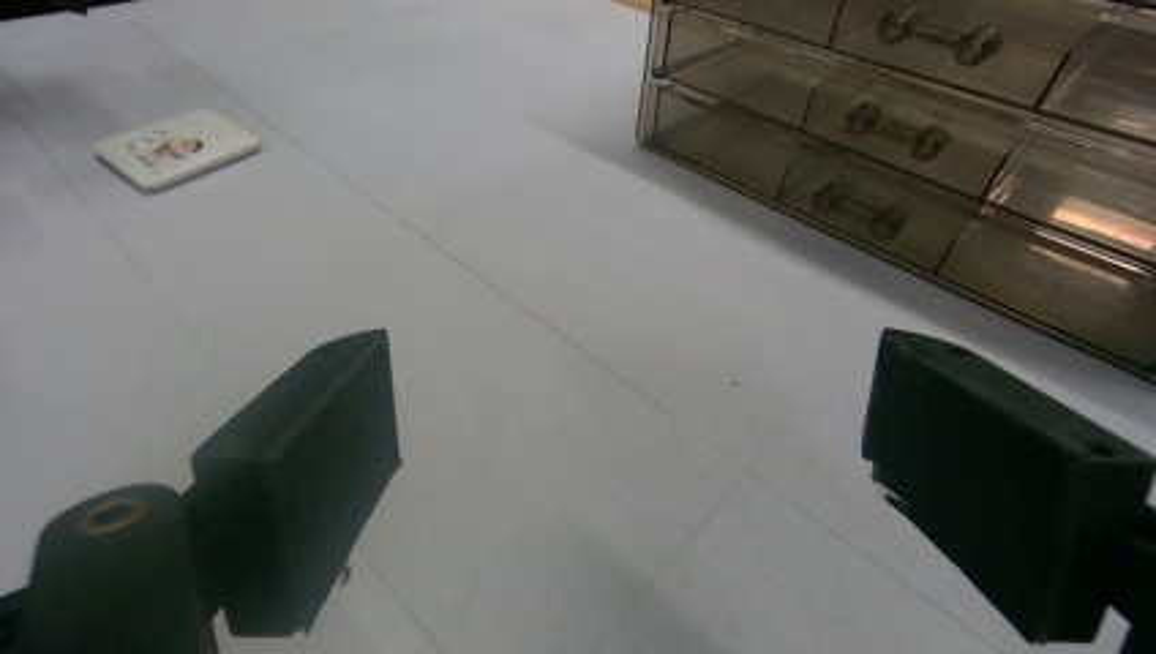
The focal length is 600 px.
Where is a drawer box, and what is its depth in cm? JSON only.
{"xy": [898, 213], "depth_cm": 23.1}
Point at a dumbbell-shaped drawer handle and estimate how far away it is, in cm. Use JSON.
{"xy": [974, 44], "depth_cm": 18.9}
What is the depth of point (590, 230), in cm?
25.4
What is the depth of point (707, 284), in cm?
23.1
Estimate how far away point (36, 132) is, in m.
0.30
